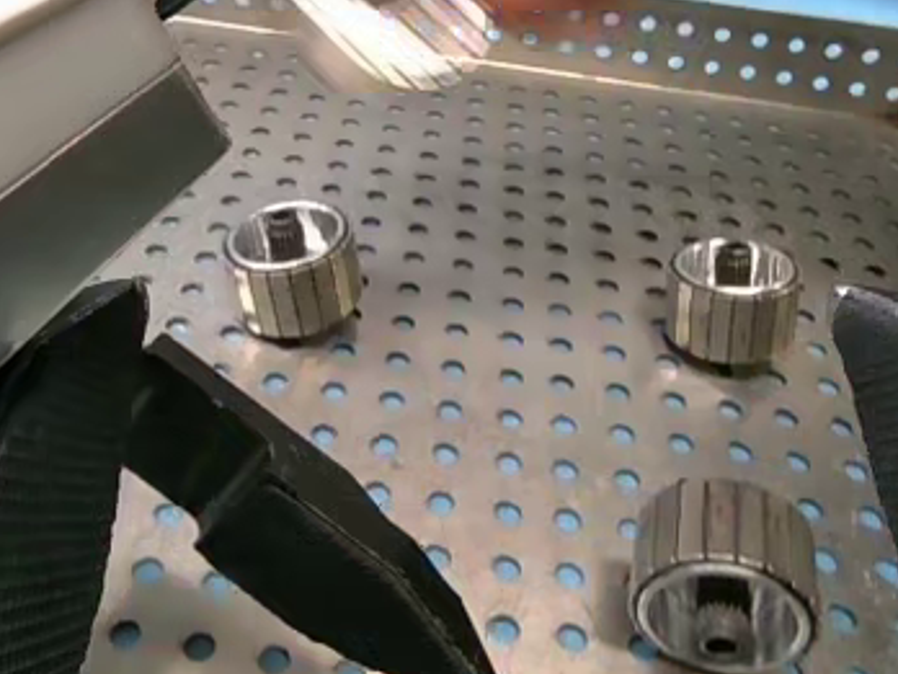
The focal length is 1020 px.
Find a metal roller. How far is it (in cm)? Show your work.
Position in the image: (290, 254)
Endpoints: (279, 206), (311, 336)
Apparent span = √((311 - 279)² + (336 - 206)²) = 134 px
True span ≈ 3.6 cm
Distance from the camera = focal length · true span / apparent span = 1020 · 3.6 / 134 = 27.4 cm
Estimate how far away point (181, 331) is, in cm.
26.3
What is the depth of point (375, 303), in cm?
27.4
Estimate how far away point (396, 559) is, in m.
0.146
